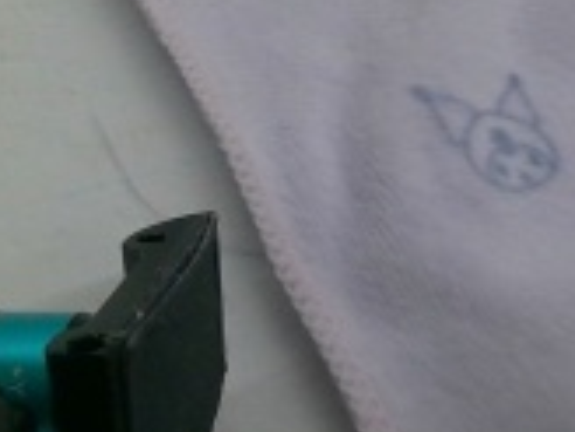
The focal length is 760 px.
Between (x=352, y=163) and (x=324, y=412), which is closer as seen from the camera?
(x=324, y=412)

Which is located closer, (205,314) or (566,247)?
(205,314)

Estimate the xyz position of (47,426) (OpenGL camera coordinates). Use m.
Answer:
(-0.022, -0.020, -0.073)

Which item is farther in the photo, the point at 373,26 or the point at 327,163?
the point at 373,26

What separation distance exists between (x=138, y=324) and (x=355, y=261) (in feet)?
0.192

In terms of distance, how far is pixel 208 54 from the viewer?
0.146 m

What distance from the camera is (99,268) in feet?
0.390

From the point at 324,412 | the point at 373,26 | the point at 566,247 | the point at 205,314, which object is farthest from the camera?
the point at 373,26

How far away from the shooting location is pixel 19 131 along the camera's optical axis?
13.1 cm

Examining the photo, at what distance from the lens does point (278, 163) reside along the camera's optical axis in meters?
0.133

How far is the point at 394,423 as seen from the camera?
0.110 m

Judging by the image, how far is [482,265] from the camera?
0.127 m

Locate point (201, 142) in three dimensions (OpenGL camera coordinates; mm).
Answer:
(-14, 13, -134)

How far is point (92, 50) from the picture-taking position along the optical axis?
0.468 feet

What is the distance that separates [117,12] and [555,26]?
0.092 m

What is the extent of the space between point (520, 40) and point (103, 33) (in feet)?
0.278

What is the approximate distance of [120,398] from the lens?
67 millimetres

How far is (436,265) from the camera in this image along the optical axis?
0.126 meters

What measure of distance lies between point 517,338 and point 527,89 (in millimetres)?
57

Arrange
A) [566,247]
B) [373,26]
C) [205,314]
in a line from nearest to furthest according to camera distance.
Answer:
[205,314] < [566,247] < [373,26]

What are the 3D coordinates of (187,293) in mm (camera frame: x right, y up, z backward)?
(-10, -8, -83)

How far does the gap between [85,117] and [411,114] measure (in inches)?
2.31
